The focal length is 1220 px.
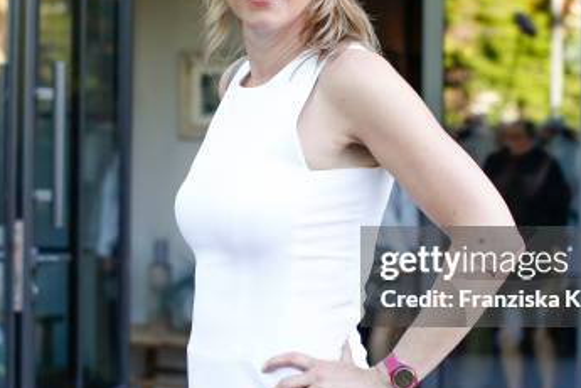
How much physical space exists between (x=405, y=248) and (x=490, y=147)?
49 cm

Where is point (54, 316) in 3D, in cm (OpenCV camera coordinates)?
(-72, 37, 370)

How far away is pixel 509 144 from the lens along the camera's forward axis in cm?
403

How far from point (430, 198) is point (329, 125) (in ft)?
0.44

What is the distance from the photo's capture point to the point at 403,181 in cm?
129

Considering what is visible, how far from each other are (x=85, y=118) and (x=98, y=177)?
211 millimetres

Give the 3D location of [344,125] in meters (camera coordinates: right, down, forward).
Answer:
(0.06, -0.07, 1.30)

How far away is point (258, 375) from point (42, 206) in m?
2.30

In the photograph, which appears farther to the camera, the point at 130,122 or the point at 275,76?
the point at 130,122

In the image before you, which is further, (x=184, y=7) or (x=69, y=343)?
(x=184, y=7)

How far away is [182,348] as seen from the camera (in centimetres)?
579

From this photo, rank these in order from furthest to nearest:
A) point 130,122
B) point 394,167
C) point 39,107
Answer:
1. point 130,122
2. point 39,107
3. point 394,167

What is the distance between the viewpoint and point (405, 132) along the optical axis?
1.27m

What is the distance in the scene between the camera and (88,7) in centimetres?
385

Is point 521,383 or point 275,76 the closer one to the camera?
point 275,76

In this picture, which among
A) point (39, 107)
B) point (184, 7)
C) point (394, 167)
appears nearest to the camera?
point (394, 167)

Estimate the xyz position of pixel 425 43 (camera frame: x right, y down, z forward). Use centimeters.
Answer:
(42, -46, 375)

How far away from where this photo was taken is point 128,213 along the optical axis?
415 centimetres

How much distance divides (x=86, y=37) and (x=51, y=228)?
25.5 inches

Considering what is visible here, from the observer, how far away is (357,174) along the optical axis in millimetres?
1316

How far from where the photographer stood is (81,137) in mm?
3852

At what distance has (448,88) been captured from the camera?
155 inches

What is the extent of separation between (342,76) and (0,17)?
3320 millimetres
